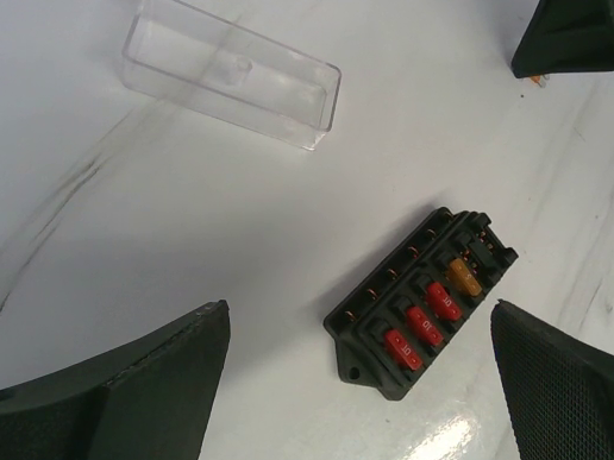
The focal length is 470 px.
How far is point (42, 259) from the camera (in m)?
0.180
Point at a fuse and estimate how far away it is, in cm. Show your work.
Location: (419, 320)
Edge pixels: (409, 309), (437, 345)
Size in pixels = √((437 − 409)² + (345 − 309)²) = 46 px
Real size ≈ 2.0 cm
Depth = focal length × real size ÷ size in pixels = 470 × 2.0 ÷ 46 = 20.4 cm
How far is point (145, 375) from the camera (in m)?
0.093
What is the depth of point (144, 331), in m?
0.190
